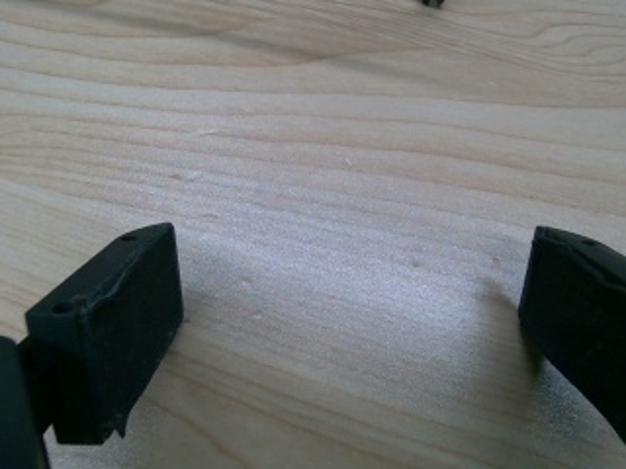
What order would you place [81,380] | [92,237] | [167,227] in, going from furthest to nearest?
[92,237], [167,227], [81,380]

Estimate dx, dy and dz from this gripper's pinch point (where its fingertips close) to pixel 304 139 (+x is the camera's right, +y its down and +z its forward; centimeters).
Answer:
(-1.2, -3.6, 1.2)

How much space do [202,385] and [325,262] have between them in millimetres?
40

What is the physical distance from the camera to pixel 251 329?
0.099m

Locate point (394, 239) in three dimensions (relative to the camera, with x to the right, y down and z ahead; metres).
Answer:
(0.021, 0.001, 0.110)

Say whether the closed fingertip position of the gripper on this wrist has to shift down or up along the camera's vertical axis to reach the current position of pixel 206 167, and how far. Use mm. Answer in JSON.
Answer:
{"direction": "up", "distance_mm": 28}

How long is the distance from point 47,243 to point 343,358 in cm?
8.1

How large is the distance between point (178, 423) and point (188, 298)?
0.028 metres

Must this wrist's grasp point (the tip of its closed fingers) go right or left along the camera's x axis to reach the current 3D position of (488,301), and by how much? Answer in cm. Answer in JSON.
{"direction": "right", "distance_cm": 3.3}

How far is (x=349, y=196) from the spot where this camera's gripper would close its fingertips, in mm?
19

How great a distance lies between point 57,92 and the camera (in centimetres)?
13.3

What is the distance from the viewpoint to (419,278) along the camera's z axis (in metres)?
0.105

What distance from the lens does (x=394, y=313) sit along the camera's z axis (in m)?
0.101

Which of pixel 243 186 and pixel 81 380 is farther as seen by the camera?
pixel 243 186

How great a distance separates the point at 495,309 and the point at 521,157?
48 millimetres

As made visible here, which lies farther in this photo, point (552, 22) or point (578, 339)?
point (552, 22)

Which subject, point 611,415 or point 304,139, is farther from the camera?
point 304,139

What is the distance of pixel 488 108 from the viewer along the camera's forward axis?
13.0 cm

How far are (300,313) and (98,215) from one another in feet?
0.197

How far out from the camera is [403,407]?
3.61 inches

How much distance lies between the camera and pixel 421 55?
0.141 m

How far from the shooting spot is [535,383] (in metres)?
0.094

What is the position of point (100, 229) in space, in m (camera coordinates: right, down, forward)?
(-0.056, -0.001, 0.111)

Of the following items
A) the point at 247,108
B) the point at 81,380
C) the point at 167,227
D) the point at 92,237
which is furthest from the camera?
the point at 247,108

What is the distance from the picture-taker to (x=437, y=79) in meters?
0.136

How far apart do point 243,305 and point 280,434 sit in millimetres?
30

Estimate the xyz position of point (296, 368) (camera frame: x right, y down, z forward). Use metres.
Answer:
(-0.004, 0.030, 0.095)
